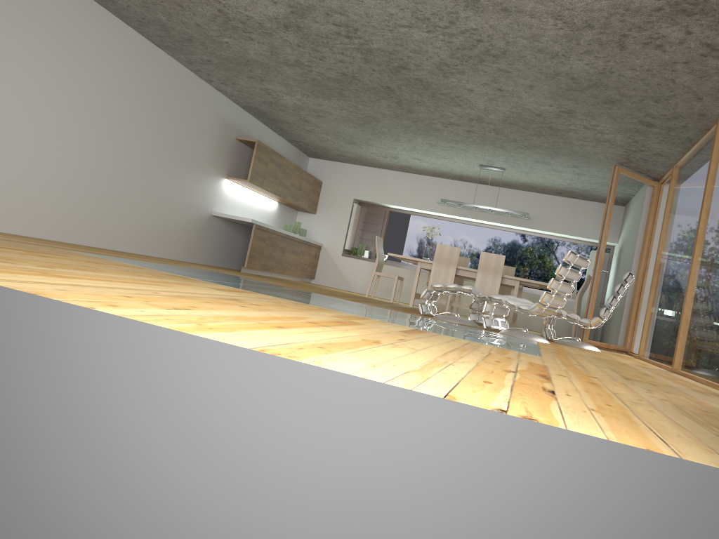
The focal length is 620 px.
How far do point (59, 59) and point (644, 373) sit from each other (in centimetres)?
584

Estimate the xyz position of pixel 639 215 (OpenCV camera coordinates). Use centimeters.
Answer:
(382, -49, 850)

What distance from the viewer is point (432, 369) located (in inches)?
80.8

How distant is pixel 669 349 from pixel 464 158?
4.52m

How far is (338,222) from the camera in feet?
40.0

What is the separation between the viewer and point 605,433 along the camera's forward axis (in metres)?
1.49

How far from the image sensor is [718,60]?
15.6 ft

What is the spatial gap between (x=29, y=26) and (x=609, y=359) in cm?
604

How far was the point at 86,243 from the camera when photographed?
268 inches

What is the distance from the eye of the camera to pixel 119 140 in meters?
7.00

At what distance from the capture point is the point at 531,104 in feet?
21.7

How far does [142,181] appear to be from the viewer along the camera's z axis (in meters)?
7.53

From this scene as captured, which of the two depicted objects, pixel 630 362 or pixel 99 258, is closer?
pixel 99 258

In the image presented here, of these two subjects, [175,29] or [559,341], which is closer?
[175,29]

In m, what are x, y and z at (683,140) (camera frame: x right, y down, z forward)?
(3.51, -1.20, 6.75)

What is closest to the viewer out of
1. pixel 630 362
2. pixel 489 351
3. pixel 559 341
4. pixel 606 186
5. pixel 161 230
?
pixel 489 351

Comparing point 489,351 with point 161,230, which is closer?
point 489,351

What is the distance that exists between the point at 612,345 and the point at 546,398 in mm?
7077

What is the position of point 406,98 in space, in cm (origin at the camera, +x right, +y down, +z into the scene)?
(56, -179, 732)

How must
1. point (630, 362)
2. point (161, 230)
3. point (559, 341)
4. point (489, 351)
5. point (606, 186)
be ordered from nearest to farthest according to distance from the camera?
point (489, 351)
point (630, 362)
point (559, 341)
point (161, 230)
point (606, 186)

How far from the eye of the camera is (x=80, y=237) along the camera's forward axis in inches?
264

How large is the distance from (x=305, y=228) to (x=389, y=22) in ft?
24.0

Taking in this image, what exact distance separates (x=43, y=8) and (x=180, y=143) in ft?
8.65
